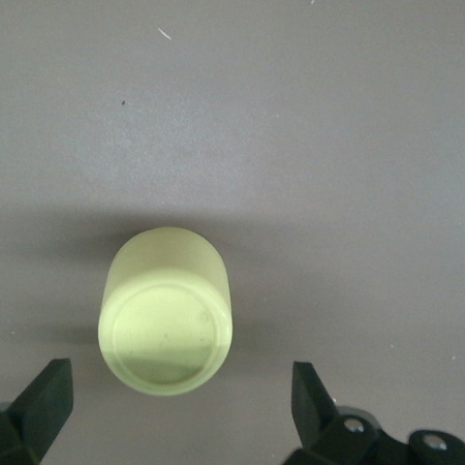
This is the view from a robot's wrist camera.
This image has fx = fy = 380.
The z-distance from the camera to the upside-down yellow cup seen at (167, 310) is 15.4 cm.
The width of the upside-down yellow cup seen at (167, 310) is 5.6 cm.
